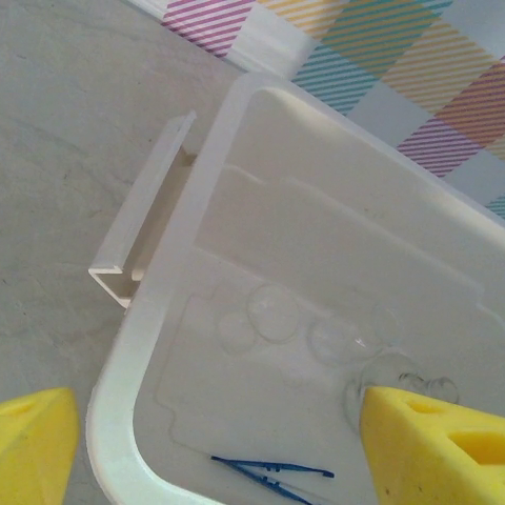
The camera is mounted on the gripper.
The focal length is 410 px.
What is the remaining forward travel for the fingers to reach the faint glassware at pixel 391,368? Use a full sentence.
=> To be level with the faint glassware at pixel 391,368, the gripper must still advance 9 inches.
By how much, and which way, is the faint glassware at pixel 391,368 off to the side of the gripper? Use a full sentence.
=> The lateral offset of the faint glassware at pixel 391,368 from the gripper fingertips is 7 inches to the right.
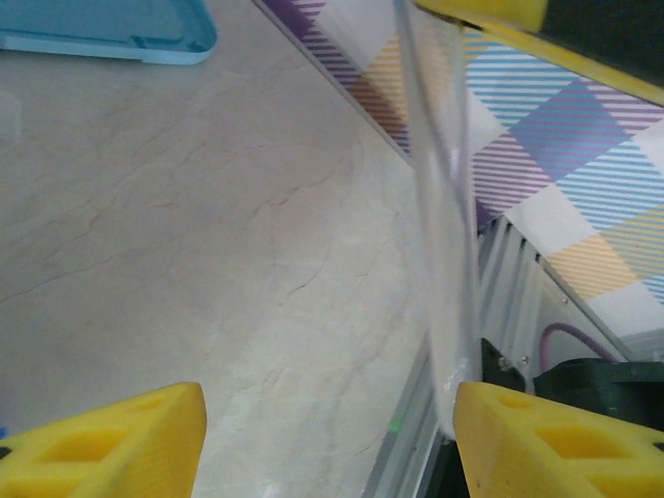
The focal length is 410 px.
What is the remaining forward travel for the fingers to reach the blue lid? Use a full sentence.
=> To be level with the blue lid, the gripper must still advance 12 inches.
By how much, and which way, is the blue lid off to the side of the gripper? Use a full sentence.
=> The lateral offset of the blue lid from the gripper fingertips is 5 inches to the left.
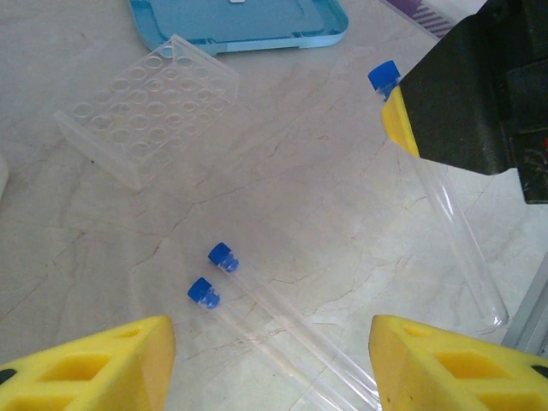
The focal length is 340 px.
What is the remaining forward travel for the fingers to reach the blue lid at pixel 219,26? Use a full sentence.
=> To be level with the blue lid at pixel 219,26, the gripper must still advance 14 inches.
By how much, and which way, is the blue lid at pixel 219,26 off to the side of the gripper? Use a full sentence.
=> The lateral offset of the blue lid at pixel 219,26 from the gripper fingertips is 2 inches to the left.
